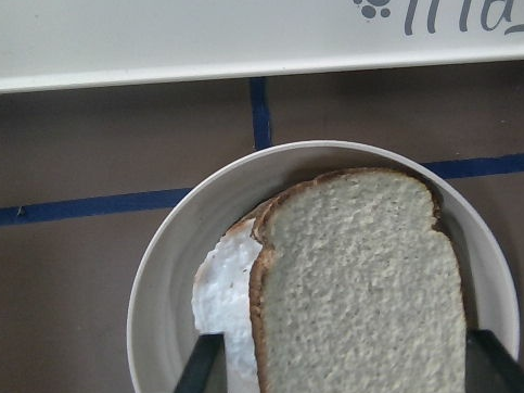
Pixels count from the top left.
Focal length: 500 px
Teleop check — nudging the hand 4 in forward, would it still be short of the bread at (358, 303)?
no
Which side would I find the bread at (358, 303) on relative to my fingers, left or right?
Right, I think.
